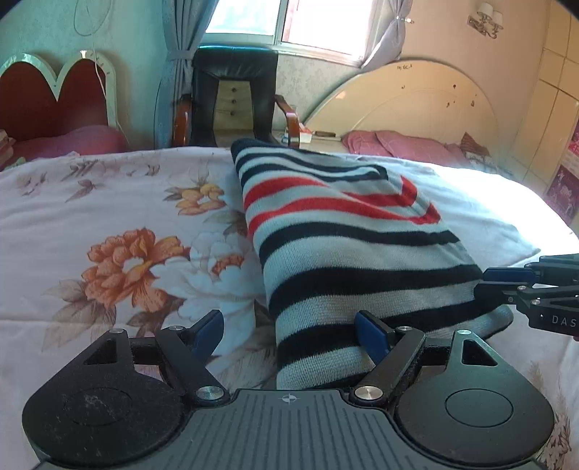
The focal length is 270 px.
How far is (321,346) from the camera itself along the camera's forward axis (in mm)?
134

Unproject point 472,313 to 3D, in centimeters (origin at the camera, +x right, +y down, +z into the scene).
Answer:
(13.7, 4.7, 16.6)

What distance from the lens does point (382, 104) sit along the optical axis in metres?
1.495

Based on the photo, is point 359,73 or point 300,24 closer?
point 300,24

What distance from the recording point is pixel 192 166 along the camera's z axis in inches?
13.32

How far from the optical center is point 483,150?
1813 mm

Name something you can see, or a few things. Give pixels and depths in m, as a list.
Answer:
- black armchair [232,101]: 1.229 m
- cream headboard [405,105]: 1.514 m
- floral bedspread [108,224]: 0.236 m
- small striped knit sweater [347,246]: 0.181 m

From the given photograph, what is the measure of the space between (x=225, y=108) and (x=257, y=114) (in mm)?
176

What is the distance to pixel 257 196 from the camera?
228 mm

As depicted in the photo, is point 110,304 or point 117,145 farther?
point 117,145

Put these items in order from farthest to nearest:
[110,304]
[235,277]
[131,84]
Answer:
[131,84], [235,277], [110,304]

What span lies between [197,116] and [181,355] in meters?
1.411

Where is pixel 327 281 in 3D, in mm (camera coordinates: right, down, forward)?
(22, 18, 158)

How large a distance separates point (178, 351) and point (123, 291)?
138mm

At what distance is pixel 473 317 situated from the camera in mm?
163

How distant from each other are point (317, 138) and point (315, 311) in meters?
1.591

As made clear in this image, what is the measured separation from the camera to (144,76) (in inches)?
43.25

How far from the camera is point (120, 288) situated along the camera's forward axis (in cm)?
18.5
